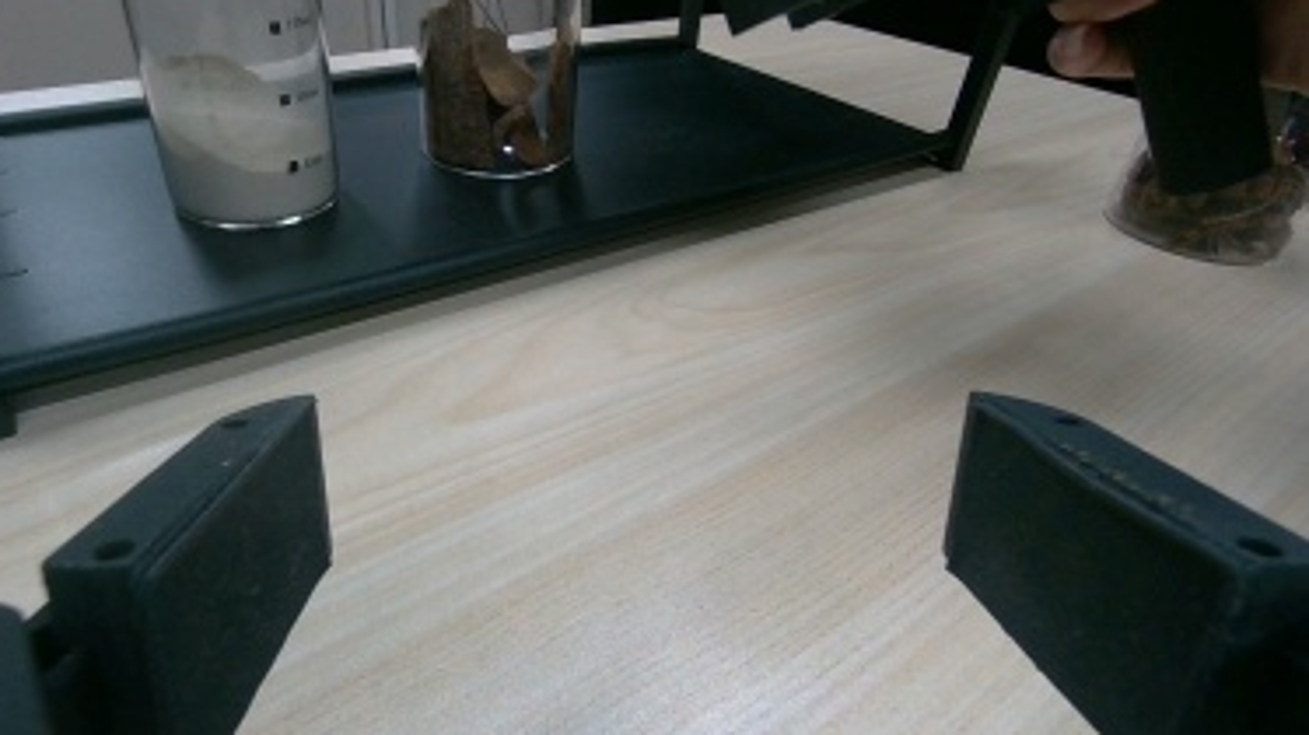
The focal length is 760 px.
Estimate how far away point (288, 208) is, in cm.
25.5
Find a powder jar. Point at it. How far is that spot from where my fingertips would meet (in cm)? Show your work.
Where the fingertips would meet: pixel (641, 424), depth: about 11.4 cm
Powder jar: pixel (229, 89), depth: about 22.6 cm
Forward = object depth - fingertip depth = 22.6 - 11.4 = 11.2 cm
Right of the fingertips: about -11.4 cm
Down from the fingertips: about -9.3 cm
Total distance = sqrt(forward^2 + right^2 + down^2) = sqrt(11.2^2 + (-11.4)^2 + (-9.3)^2) = 18.5 cm
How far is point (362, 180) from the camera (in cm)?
29.4
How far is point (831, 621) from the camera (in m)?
0.153
